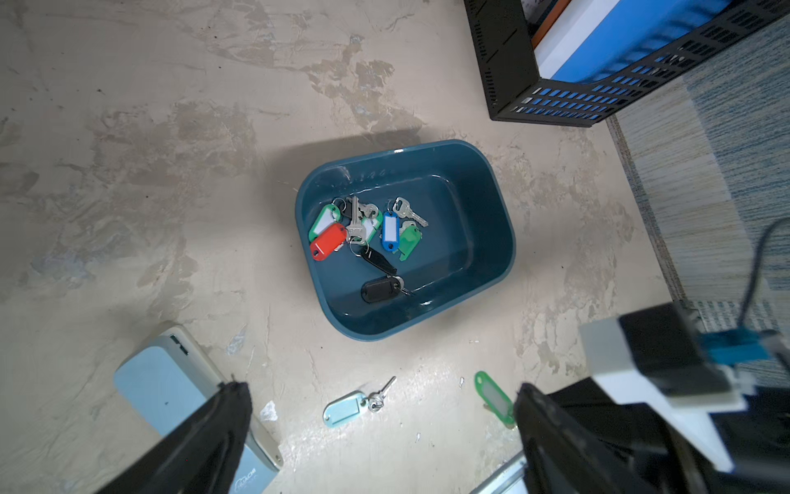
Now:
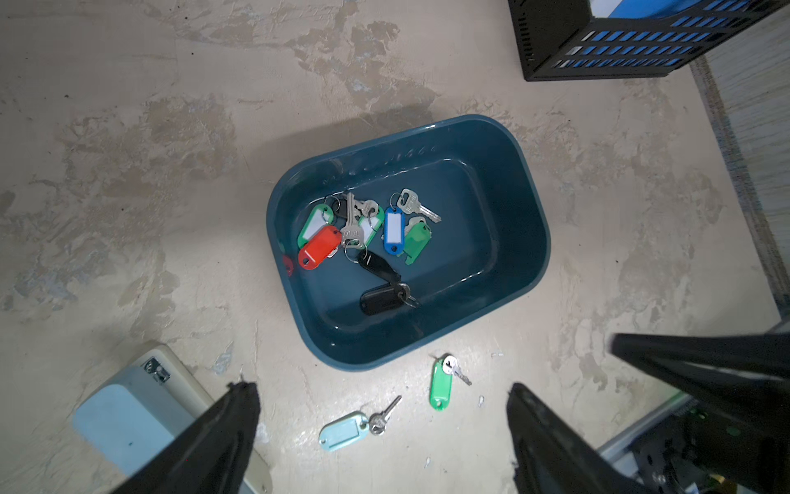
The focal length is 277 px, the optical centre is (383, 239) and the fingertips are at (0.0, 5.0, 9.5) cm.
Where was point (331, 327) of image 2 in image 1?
[337, 312]
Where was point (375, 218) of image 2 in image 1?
[375, 219]
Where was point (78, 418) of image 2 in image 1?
[118, 379]
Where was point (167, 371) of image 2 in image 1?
[185, 348]
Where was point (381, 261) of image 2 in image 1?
[379, 256]
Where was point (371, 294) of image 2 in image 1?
[371, 285]
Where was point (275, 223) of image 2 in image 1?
[301, 214]
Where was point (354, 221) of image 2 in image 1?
[357, 221]
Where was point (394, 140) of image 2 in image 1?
[393, 155]
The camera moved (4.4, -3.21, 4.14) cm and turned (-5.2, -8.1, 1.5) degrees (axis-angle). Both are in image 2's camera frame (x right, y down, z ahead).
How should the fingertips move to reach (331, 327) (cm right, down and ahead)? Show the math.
Match in image 1: (337, 312)
Lens distortion: small
Corrected for the turn = (337, 312) rotated by (5.2, 8.1, -1.5) degrees = (379, 286)
Disparity in x = 379 - 331 = 48 px
Pixels from centre = 379 - 383 = -4 px
Depth = (focal length * move right - pixels from centre * move ahead) / disparity = (277 * 4.4 - (-4) * 4.14) / 48 = (1218.8 - (-16.56)) / 48 = 1235.36 / 48 = 25.7 cm
Right of the camera: about -4.8 cm
Down from the camera: about 7.6 cm
Offset = (right, down, depth) - fingertips = (-4.8, 7.6, 25.7) - (0.0, 5.0, 9.5) = (-4.8, 2.6, 16.2) cm
Is that point where the fingertips would close? no
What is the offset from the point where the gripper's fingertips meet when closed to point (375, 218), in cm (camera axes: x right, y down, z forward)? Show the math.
Match in image 1: (375, 219)
Lens distortion: small
Corrected for the turn = (375, 219) rotated by (5.2, 8.1, -1.5) degrees = (414, 193)
Disparity in x = 414 - 375 = 39 px
Pixels from centre = 414 - 383 = 31 px
Depth = (focal length * move right - pixels from centre * move ahead) / disparity = (277 * 4.4 - 31 * 4.14) / 39 = (1218.8 - 128.34) / 39 = 1090.46 / 39 = 28.0 cm
Right of the camera = (x - centre x) * depth / focal length = (375 - 383) * 28.0 / 277 = -0.8 cm
Down from the camera = (y - centre y) * depth / focal length = (218 - 239) * 28.0 / 277 = -2.1 cm
Offset = (right, down, depth) - fingertips = (-0.8, -2.1, 28.0) - (0.0, 5.0, 9.5) = (-0.8, -7.1, 18.5) cm
Is that point where the fingertips would close? no
